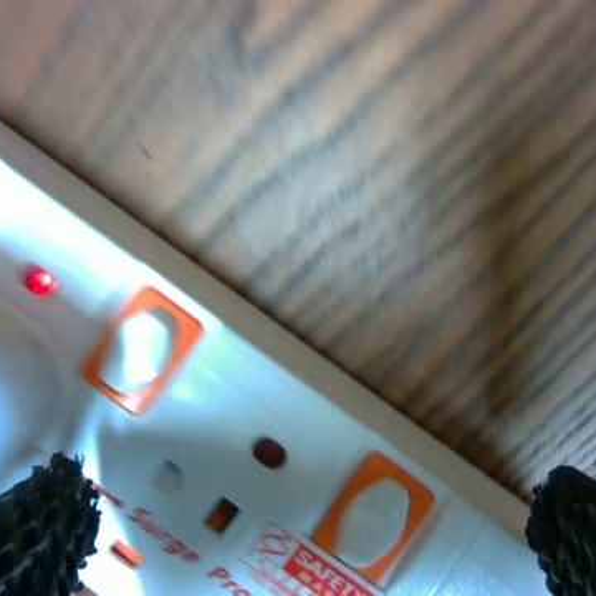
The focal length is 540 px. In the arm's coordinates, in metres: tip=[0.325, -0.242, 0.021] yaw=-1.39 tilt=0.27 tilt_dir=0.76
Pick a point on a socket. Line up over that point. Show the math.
Socket: pixel (230, 480)
Going straight down, the gripper lands at: (329, 478)
Offset right in the picture ≈ -0.019 m
Offset up in the picture ≈ -0.002 m
Picture right, in the arm's axes = (cos(yaw), sin(yaw)) = (cos(-1.39), sin(-1.39)) = (0.180, -0.984)
Picture up, in the arm's axes = (-sin(yaw), cos(yaw)) = (0.984, 0.180)
Move = offset right * picture right + offset up * picture up = -0.019 * (0.180, -0.984) + (-0.002) * (0.984, 0.180) = (-0.005, 0.018) m
Goal = tip + move = (0.325, -0.242) + (-0.005, 0.018) = (0.320, -0.224) m
Length of the move = sqrt((-0.005)^2 + 0.018^2) = 0.019 m
Already lined up (within 0.02 m)? 0.019 < 0.02, so yes
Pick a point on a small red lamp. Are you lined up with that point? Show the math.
Small red lamp: pixel (42, 283)
Going straight down, the gripper lands at: (329, 478)
Offset right in the picture ≈ -0.056 m
Offset up in the picture ≈ 0.035 m
Picture right, in the arm's axes = (cos(yaw), sin(yaw)) = (cos(-1.39), sin(-1.39)) = (0.180, -0.984)
Picture up, in the arm's axes = (-sin(yaw), cos(yaw)) = (0.984, 0.180)
Move = offset right * picture right + offset up * picture up = -0.056 * (0.180, -0.984) + 0.035 * (0.984, 0.180) = (0.024, 0.061) m
Goal = tip + move = (0.325, -0.242) + (0.024, 0.061) = (0.349, -0.181) m
Length of the move = sqrt(0.024^2 + 0.061^2) = 0.066 m
Lined up (within 0.02 m)? 0.066 >= 0.02, so no
